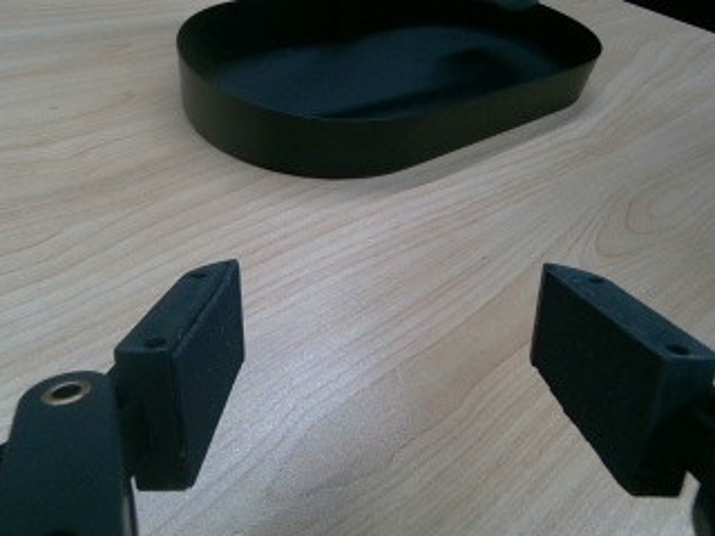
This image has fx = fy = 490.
Question: Work out which of pixel (x=506, y=128) and the tray @ (x=316, y=146) is closer to the camera.
A: the tray @ (x=316, y=146)
B: pixel (x=506, y=128)
Answer: A

Question: What's the camera depth reading for pixel (x=342, y=168)?
A: 14.6cm
B: 22.7cm
Answer: B

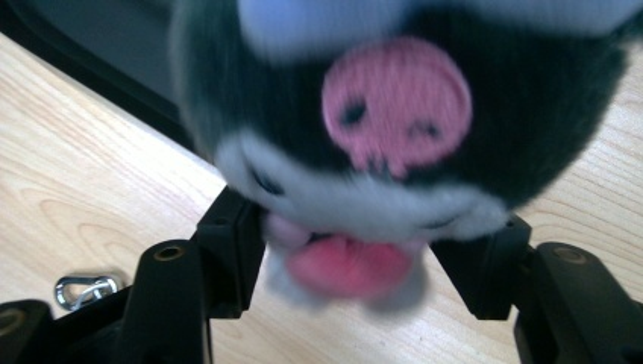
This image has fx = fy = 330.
Question: What's the camera depth reading for pixel (x=294, y=308)?
A: 6.8cm
B: 19.7cm
C: 11.6cm
D: 4.0cm
Answer: B

